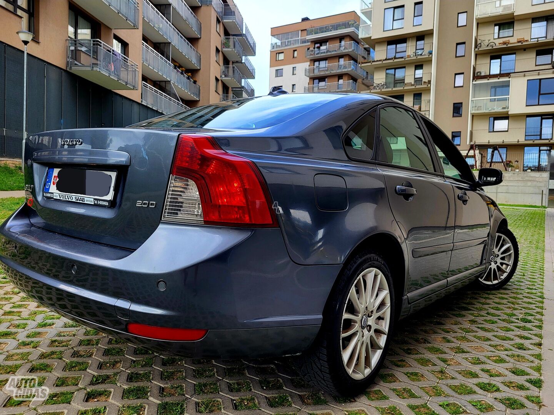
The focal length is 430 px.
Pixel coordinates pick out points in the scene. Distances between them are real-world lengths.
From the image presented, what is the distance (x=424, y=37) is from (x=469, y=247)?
41.0 m

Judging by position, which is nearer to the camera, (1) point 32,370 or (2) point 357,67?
(1) point 32,370

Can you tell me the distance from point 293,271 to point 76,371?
1442 millimetres

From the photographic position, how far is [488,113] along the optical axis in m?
36.8

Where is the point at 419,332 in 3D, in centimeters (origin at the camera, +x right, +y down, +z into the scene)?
(110, 96, 333)

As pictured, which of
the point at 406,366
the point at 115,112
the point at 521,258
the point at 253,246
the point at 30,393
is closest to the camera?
the point at 253,246

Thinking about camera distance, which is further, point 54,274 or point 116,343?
point 116,343

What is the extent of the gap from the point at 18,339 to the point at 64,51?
60.4ft

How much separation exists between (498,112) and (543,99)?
10.8 feet

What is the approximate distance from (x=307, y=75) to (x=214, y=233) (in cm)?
5889

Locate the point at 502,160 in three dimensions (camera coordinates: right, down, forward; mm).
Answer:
(15781, -3302, 30281)

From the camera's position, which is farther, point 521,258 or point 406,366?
point 521,258

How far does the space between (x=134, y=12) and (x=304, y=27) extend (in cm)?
4682

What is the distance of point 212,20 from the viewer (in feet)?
122

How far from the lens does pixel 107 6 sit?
1897cm

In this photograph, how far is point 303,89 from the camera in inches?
2392

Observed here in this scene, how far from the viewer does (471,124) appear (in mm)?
37469

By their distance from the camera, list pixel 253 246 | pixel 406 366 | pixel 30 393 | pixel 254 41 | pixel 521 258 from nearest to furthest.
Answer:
1. pixel 253 246
2. pixel 30 393
3. pixel 406 366
4. pixel 521 258
5. pixel 254 41

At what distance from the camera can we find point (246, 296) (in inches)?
68.4

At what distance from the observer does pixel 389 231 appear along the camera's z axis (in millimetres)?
2365

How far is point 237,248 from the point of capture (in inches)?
67.1

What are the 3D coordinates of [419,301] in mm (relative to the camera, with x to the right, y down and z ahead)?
(934, 615, 2824)

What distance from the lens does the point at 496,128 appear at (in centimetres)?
3706
